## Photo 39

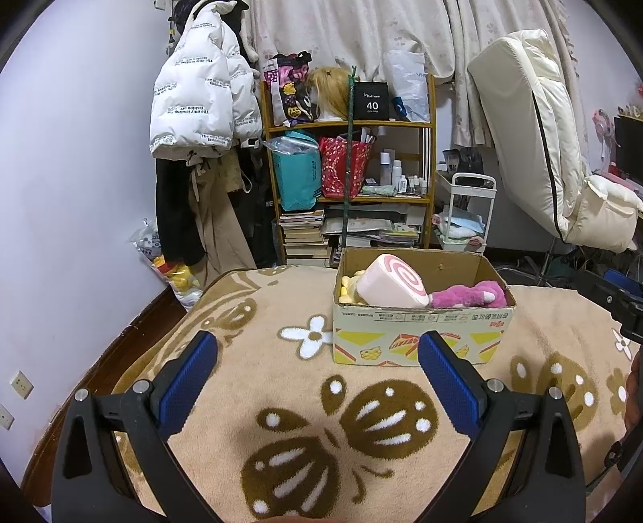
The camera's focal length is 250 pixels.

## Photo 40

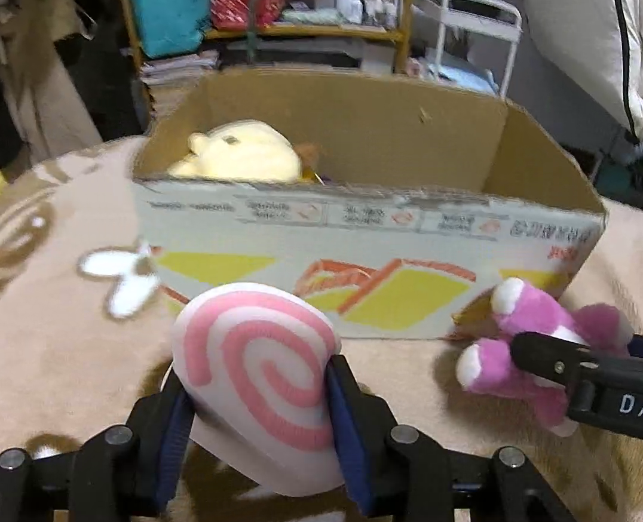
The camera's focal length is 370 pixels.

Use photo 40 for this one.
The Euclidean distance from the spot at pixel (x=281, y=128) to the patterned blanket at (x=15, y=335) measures 10 in.
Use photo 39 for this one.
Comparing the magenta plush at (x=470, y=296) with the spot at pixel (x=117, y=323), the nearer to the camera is the magenta plush at (x=470, y=296).
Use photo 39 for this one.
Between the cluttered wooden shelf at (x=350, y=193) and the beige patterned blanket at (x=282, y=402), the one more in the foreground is the beige patterned blanket.
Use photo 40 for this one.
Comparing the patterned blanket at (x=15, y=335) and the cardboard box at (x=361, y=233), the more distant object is the patterned blanket.
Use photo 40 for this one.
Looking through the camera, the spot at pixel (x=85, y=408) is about 7 in away.
